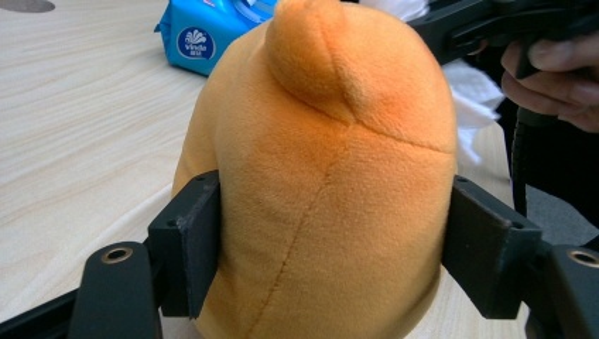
Which is closer to where the photo was taken from, the orange plush toy at x=325, y=184 or pixel x=197, y=170?
Answer:
orange plush toy at x=325, y=184
How far does the camera sit from pixel x=221, y=284? (Unit: mm) Leave out the unit.
Answer:
81
Figure out whether pixel x=20, y=284 or pixel x=287, y=311 is nearer the camera.
Answer:
pixel x=287, y=311
Pixel x=269, y=81 is how far from the camera? (Unit: mm) Leave out the unit.
Answer:
70
depth of pixel x=233, y=154
(Unit: mm) Leave out the unit.
Answer:
73
